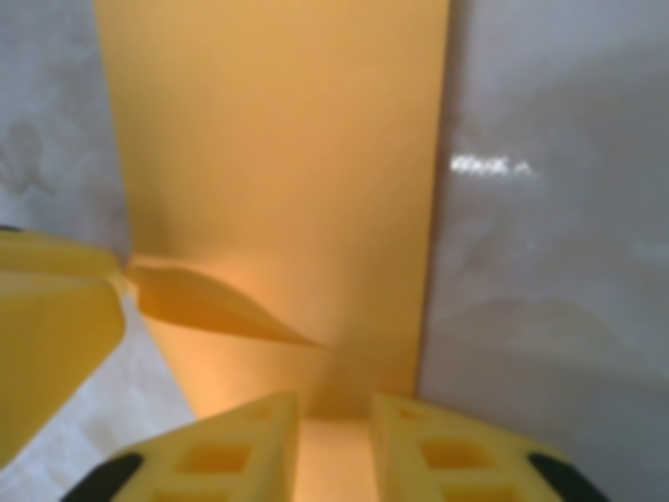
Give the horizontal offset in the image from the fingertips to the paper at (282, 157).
left 1.2 cm
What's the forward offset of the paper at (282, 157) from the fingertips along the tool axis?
2.2 cm
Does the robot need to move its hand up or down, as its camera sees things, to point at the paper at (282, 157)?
up
